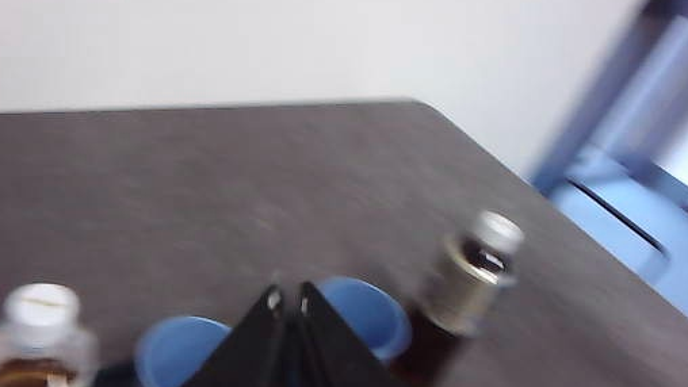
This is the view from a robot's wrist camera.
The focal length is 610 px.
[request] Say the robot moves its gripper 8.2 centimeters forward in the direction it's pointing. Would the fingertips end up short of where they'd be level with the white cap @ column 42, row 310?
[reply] yes
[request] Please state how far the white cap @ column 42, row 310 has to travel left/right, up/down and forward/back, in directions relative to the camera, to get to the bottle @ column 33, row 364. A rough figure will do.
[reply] left by 1 centimeter, down by 3 centimeters, forward by 1 centimeter
